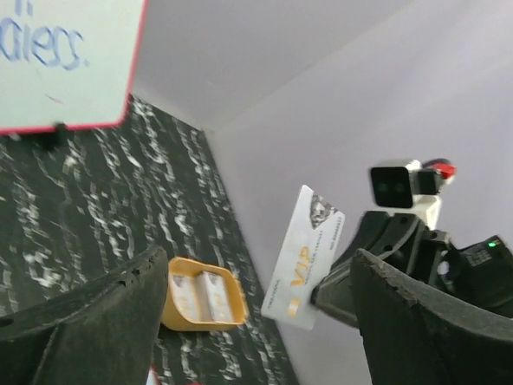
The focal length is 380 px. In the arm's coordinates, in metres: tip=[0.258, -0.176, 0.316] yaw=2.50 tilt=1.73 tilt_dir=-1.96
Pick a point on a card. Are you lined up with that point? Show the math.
Card: pixel (317, 218)
Spot straight below the gripper: left of the image
Gap right in the image ≈ 0.053 m
Gap up in the image ≈ 0.084 m
Image right, in the arm's axes = (cos(yaw), sin(yaw)) = (cos(2.50), sin(2.50)) = (-0.801, 0.598)
Image up, in the arm's axes = (-sin(yaw), cos(yaw)) = (-0.598, -0.801)
Move = gap right * image right + gap up * image up = 0.053 * (-0.801, 0.598) + 0.084 * (-0.598, -0.801) = (-0.093, -0.036) m
Goal = tip + move = (0.258, -0.176) + (-0.093, -0.036) = (0.165, -0.212) m
Distance to move = sqrt((-0.093)^2 + (-0.036)^2) = 0.100 m
Lined up (within 0.02 m)? 0.100 >= 0.02, so no
